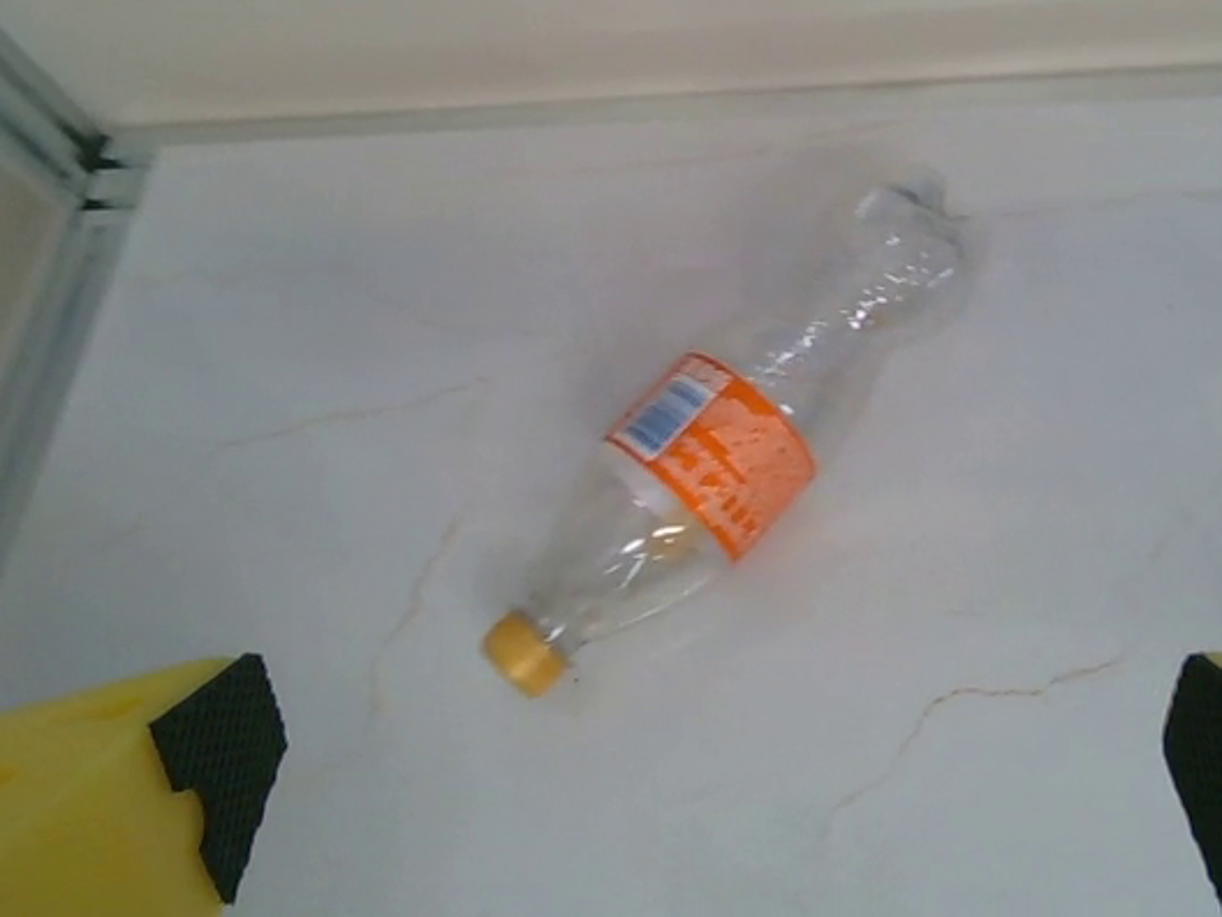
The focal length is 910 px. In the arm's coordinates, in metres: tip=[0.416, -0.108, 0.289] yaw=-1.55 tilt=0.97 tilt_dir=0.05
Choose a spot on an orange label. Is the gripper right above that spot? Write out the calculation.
Orange label: pixel (707, 431)
Spot straight below the gripper: (758, 828)
Gap right in the image: about -0.011 m
Gap up in the image: about 0.123 m
Image right, in the arm's axes = (cos(yaw), sin(yaw)) = (cos(-1.55), sin(-1.55)) = (0.021, -1.000)
Image up, in the arm's axes = (-sin(yaw), cos(yaw)) = (1.000, 0.021)
Move = gap right * image right + gap up * image up = -0.011 * (0.021, -1.000) + 0.123 * (1.000, 0.021) = (0.123, 0.014) m
Goal = tip + move = (0.416, -0.108) + (0.123, 0.014) = (0.539, -0.094) m
Length of the move = sqrt(0.123^2 + 0.014^2) = 0.124 m
Lined up (within 0.02 m)? 0.124 >= 0.02, so no
